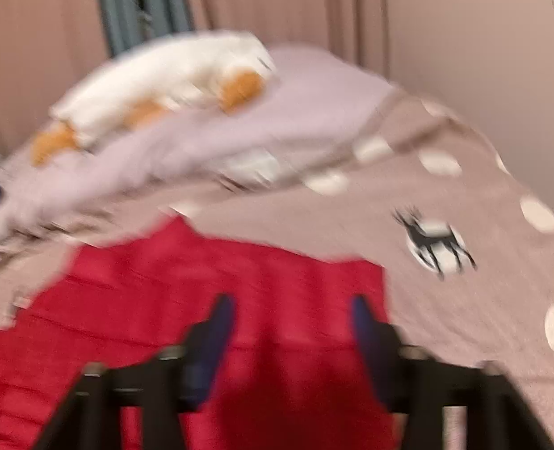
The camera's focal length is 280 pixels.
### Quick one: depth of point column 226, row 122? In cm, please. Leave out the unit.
47.5

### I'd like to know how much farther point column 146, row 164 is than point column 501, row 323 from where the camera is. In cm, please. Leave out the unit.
21.0

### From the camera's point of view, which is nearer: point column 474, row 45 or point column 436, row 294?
point column 436, row 294

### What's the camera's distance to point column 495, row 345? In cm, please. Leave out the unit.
16.1

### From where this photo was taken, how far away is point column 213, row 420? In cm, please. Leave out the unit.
15.2

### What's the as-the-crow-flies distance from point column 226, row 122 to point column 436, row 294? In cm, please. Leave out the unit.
43.5

